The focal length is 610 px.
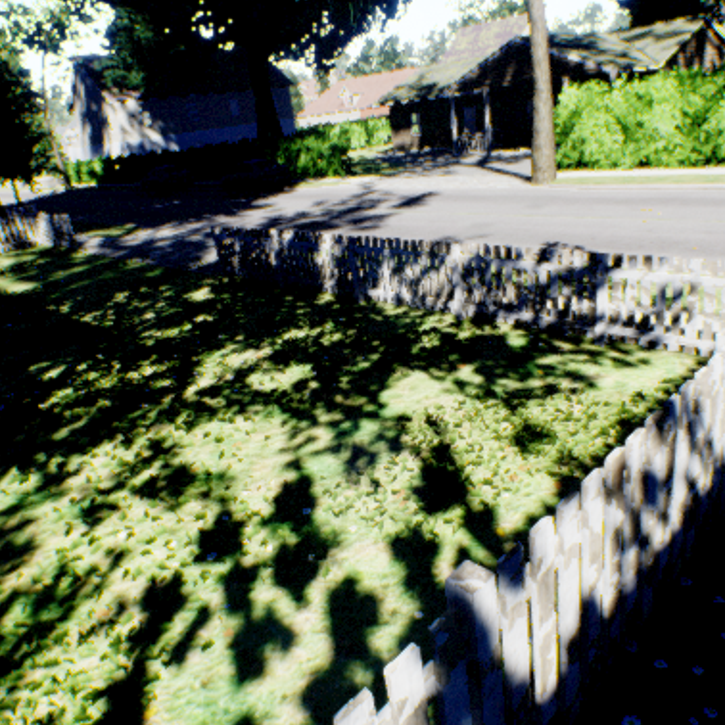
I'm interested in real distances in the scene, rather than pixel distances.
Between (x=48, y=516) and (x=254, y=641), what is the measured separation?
3.19 metres

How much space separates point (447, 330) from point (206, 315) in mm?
5196

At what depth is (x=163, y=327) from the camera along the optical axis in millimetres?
12360

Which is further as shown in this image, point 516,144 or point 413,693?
point 516,144

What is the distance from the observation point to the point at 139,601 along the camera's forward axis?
5.09m

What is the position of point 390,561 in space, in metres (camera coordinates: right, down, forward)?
(0.24, 1.65, 5.08)

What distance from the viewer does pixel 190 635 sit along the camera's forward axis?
183 inches

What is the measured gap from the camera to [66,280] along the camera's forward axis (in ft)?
59.3

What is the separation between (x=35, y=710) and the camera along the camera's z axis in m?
4.22

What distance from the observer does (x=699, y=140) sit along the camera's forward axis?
847 inches

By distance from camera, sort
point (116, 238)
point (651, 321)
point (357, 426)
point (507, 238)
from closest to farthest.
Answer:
point (357, 426) < point (651, 321) < point (507, 238) < point (116, 238)

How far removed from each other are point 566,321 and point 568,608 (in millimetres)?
6296

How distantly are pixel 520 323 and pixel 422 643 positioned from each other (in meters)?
6.19

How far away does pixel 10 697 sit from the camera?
4.38m

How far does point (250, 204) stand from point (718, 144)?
19.5 meters

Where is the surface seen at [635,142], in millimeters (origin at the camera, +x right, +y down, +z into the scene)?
(10160, -8127, 22462)

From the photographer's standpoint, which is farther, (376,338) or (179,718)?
(376,338)

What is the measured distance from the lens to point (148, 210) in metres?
32.9

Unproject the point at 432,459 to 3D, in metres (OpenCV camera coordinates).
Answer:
(0.75, 1.02, 6.44)

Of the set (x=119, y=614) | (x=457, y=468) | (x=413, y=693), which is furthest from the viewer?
(x=457, y=468)

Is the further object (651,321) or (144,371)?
(144,371)

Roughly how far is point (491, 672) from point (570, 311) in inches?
272

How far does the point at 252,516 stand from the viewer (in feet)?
19.5
